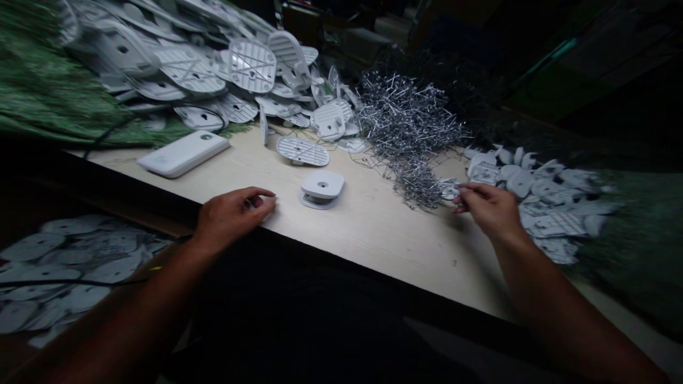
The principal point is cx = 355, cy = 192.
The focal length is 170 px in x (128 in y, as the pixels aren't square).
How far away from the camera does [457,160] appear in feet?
1.88

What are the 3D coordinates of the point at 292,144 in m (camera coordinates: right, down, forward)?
(-0.148, -0.150, 0.400)

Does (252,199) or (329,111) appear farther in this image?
(329,111)

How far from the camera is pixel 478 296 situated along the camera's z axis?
13.32 inches

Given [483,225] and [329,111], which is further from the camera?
[329,111]

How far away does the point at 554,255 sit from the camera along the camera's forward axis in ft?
1.33

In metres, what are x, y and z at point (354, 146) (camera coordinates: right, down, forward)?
(-0.002, -0.174, 0.479)

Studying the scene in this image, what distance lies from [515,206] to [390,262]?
25.3 centimetres

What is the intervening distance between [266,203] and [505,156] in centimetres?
71.9

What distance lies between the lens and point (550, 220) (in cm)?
44.2

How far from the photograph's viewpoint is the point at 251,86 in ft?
1.26

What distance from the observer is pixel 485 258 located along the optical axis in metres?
0.38

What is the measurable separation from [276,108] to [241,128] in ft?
0.37

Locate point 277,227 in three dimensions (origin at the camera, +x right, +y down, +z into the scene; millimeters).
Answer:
(-149, 90, 323)

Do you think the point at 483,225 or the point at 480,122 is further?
the point at 480,122

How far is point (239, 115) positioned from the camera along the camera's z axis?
42.7 centimetres

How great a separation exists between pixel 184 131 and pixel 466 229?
2.369 ft

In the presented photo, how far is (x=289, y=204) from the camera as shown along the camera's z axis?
0.35 metres

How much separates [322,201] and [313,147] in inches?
7.62

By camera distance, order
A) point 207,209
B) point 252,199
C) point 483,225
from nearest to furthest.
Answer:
point 207,209
point 483,225
point 252,199

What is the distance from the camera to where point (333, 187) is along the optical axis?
351mm

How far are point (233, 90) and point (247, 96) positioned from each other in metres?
0.03

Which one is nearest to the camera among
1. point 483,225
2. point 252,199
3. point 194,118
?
point 483,225
